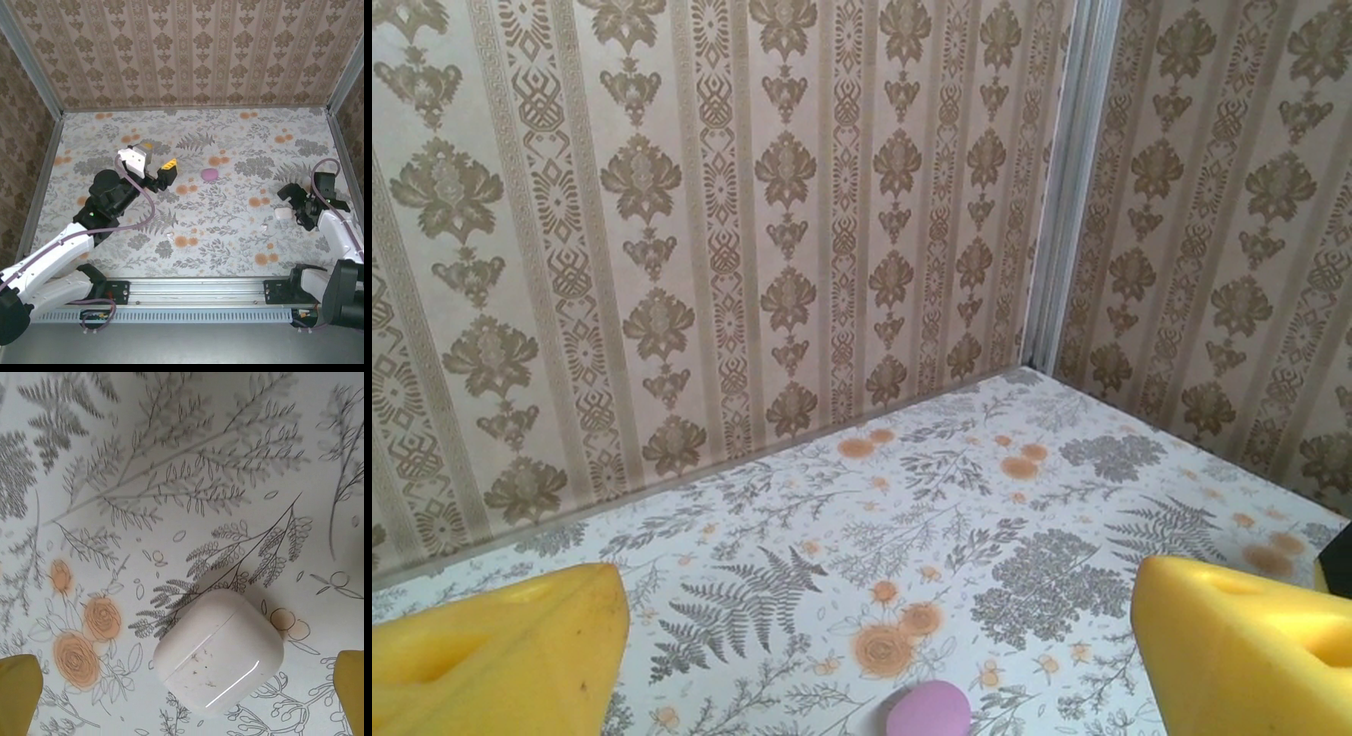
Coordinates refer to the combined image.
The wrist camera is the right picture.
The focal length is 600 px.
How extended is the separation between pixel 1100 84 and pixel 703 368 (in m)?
0.609

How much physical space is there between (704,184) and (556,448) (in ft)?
0.929

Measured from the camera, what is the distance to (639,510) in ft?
1.861

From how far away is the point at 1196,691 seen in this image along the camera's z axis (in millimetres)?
75

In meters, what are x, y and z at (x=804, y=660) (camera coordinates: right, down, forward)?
(-0.045, 0.210, 0.428)

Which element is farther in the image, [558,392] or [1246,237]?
[1246,237]

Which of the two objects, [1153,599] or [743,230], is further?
[743,230]

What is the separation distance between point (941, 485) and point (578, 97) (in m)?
0.479

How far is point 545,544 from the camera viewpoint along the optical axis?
52.0cm

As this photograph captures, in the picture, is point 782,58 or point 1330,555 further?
point 782,58

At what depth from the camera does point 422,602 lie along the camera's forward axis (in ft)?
1.503

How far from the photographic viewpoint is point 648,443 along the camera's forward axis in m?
0.613

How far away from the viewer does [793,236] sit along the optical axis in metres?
0.626

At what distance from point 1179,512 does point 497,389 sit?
2.130ft

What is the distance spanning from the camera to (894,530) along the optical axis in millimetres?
556

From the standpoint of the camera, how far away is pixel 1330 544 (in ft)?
1.234

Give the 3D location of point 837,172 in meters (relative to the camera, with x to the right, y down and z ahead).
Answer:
(-0.032, -0.207, 0.627)
